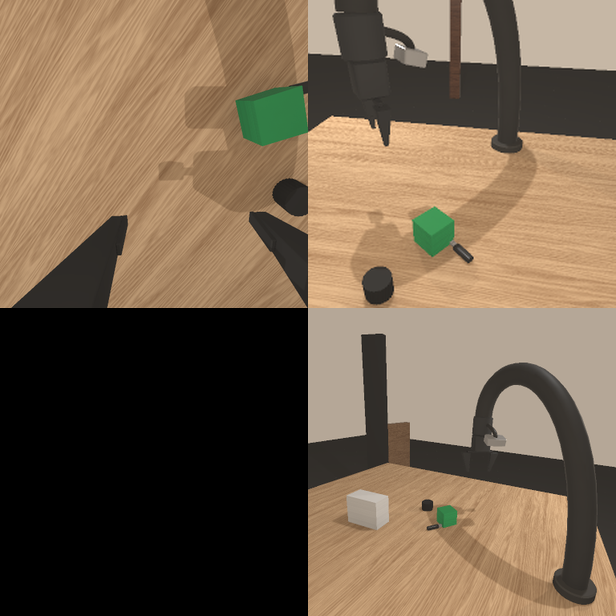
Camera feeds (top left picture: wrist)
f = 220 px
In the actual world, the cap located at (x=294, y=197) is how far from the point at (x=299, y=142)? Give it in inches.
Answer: Approximately 2.9 inches.
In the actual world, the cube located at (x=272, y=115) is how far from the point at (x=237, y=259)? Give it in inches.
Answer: Approximately 9.0 inches.
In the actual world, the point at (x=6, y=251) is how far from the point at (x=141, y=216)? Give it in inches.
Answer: Approximately 8.3 inches.
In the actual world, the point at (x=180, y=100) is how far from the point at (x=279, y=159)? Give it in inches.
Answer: Approximately 6.2 inches.
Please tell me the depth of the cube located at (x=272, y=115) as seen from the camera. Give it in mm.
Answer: Approximately 226 millimetres.
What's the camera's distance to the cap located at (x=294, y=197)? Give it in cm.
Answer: Approximately 27.2 centimetres.
